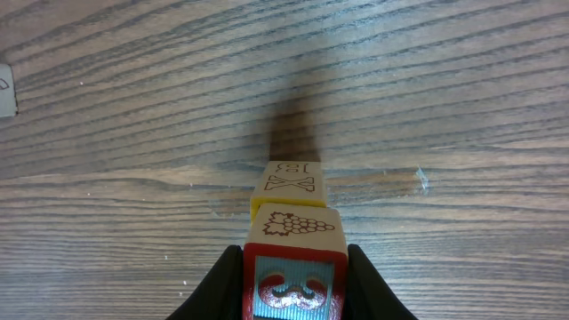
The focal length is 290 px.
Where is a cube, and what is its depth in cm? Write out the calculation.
Pixel: (295, 252)
Edges: (243, 261), (346, 263)
Apparent span = sqrt((346 - 243)^2 + (263 - 261)^2) = 103 px
Real span ≈ 2.9 cm
Depth = focal length * real span / apparent span = 290 * 2.9 / 103 = 8.2 cm
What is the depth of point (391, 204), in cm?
17.1
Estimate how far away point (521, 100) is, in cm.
14.9
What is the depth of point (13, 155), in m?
0.18
